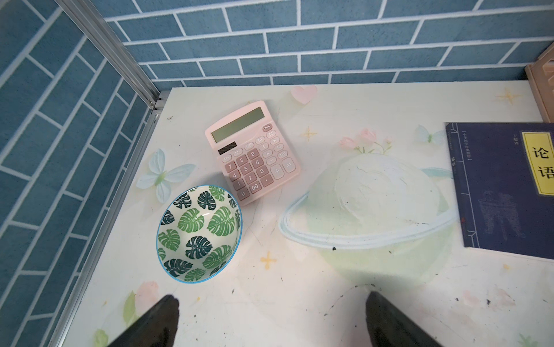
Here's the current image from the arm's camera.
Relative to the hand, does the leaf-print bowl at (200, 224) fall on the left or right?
left

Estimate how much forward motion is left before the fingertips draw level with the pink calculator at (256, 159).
246 mm

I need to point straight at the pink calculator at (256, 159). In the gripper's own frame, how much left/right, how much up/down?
24 mm to the left; 23 mm down

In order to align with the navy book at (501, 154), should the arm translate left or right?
right

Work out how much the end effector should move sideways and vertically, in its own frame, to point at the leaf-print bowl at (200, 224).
111 mm to the left; 103 mm down

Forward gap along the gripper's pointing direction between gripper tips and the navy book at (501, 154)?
208 mm

